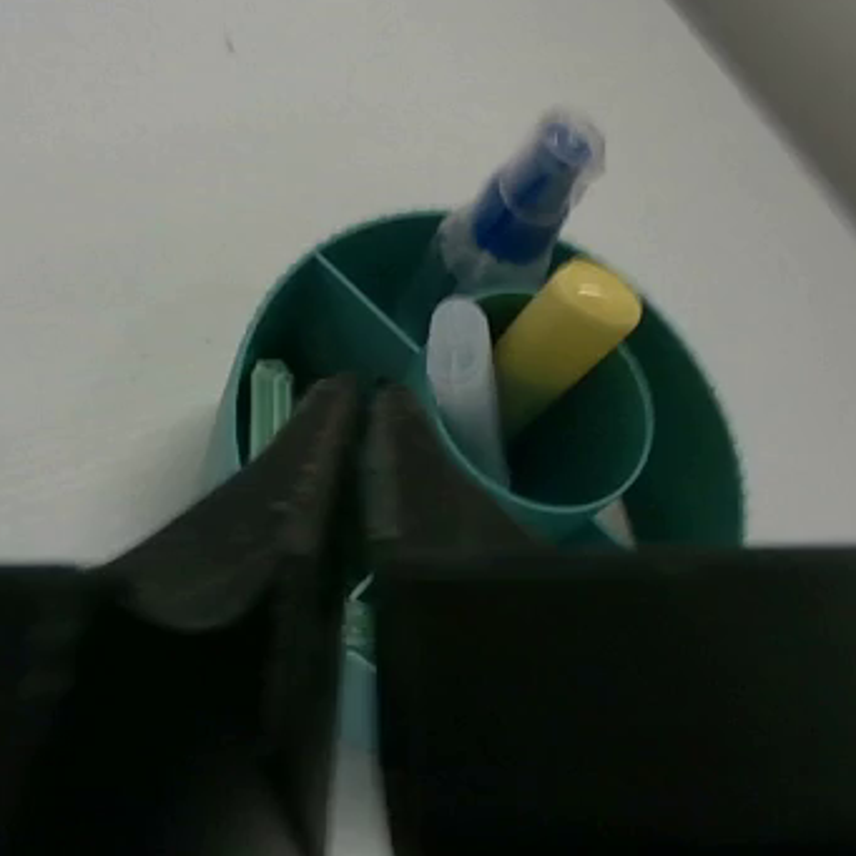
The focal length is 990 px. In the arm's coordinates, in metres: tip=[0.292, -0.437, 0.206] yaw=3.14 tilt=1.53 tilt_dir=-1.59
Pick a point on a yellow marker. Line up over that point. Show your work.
Yellow marker: pixel (568, 330)
Where the gripper would land: (169, 716)
Gap right in the picture: about 0.067 m
Gap up in the picture: about 0.061 m
Picture right, in the arm's axes = (cos(yaw), sin(yaw)) = (cos(3.14), sin(3.14)) = (-1.000, 0.002)
Picture up, in the arm's axes = (-sin(yaw), cos(yaw)) = (-0.002, -1.000)
Move = gap right * picture right + gap up * picture up = 0.067 * (-1.000, 0.002) + 0.061 * (-0.002, -1.000) = (-0.067, -0.061) m
Target = tip + move = (0.292, -0.437) + (-0.067, -0.061) = (0.225, -0.498) m
Distance to move = sqrt((-0.067)^2 + (-0.061)^2) = 0.091 m
Already lined up (within 0.02 m)? 0.091 >= 0.02, so no
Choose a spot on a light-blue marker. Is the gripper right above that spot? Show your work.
Light-blue marker: pixel (460, 372)
Where the gripper would land: (169, 716)
Gap right in the picture: about 0.041 m
Gap up in the picture: about 0.047 m
Picture right, in the arm's axes = (cos(yaw), sin(yaw)) = (cos(3.14), sin(3.14)) = (-1.000, 0.002)
Picture up, in the arm's axes = (-sin(yaw), cos(yaw)) = (-0.002, -1.000)
Move = gap right * picture right + gap up * picture up = 0.041 * (-1.000, 0.002) + 0.047 * (-0.002, -1.000) = (-0.041, -0.047) m
Target = tip + move = (0.292, -0.437) + (-0.041, -0.047) = (0.251, -0.484) m
Distance to move = sqrt((-0.041)^2 + (-0.047)^2) = 0.062 m
Lined up (within 0.02 m)? 0.062 >= 0.02, so no
